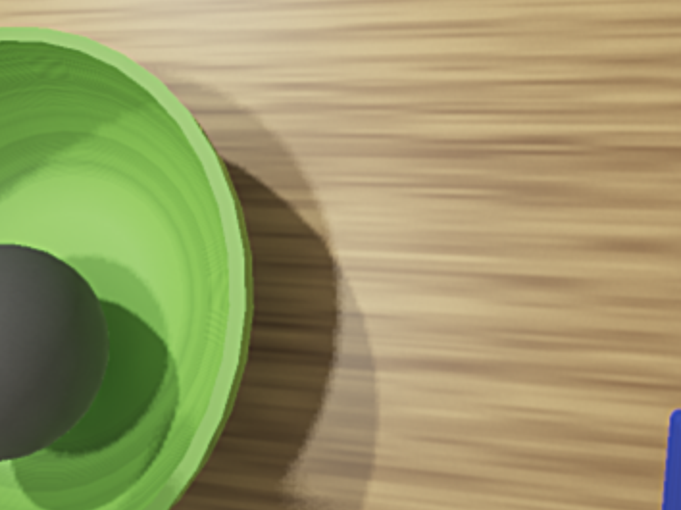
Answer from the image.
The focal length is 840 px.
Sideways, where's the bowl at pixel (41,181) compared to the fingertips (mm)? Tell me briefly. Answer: Roughly 61 millimetres to the left for the bowl at pixel (41,181).
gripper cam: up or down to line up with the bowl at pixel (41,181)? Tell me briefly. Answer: Head up to aim at the bowl at pixel (41,181).
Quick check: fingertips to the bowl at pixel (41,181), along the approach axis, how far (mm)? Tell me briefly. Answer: About 89 millimetres, forward only.
